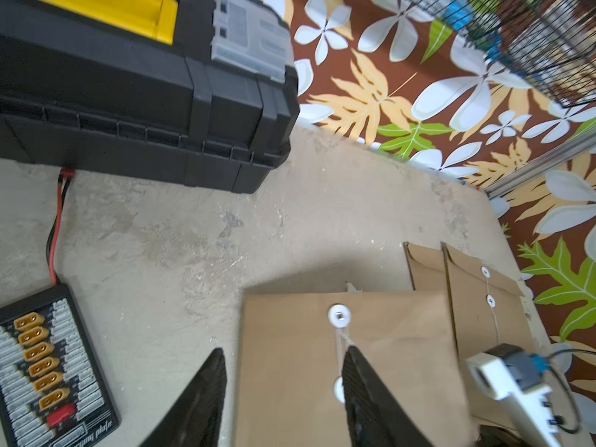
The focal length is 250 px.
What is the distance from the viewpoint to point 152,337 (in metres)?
0.275

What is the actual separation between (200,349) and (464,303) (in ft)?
1.651

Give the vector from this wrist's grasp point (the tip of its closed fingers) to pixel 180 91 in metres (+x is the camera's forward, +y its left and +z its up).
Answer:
(0.136, 0.108, 0.166)

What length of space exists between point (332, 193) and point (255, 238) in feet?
0.624

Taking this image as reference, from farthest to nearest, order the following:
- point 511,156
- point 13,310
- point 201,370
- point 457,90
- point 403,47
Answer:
point 511,156, point 457,90, point 403,47, point 13,310, point 201,370

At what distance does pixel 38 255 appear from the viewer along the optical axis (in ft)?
0.853

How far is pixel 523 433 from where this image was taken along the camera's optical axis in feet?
0.827

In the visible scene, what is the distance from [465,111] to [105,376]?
76.8 cm

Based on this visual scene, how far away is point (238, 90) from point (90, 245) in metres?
0.238

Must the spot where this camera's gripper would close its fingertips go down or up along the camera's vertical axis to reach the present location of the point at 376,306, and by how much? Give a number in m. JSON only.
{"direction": "down", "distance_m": 0.034}

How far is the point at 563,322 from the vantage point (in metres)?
0.649

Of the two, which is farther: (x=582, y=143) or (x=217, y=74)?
(x=582, y=143)

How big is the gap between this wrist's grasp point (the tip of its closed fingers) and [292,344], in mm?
181

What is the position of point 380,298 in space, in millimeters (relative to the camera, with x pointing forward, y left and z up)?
(276, -88, -76)

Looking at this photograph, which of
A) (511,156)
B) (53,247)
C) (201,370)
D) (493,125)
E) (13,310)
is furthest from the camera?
(511,156)

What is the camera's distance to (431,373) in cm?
26.7

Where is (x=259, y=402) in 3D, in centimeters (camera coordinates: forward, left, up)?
(25.7, 4.0, -17.1)

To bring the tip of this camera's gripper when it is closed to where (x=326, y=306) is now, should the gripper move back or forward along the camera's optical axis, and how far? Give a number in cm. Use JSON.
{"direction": "forward", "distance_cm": 17.5}

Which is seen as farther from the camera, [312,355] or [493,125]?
[493,125]

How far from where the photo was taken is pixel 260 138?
0.289m

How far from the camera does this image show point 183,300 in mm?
303

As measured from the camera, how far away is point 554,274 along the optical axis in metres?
0.678

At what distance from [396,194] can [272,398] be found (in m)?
0.476

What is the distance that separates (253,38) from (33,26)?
186 mm

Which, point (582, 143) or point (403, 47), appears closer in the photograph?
point (403, 47)

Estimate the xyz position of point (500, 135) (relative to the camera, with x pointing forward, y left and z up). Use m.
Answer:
(0.648, -0.507, 0.209)

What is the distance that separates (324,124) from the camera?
59.9cm
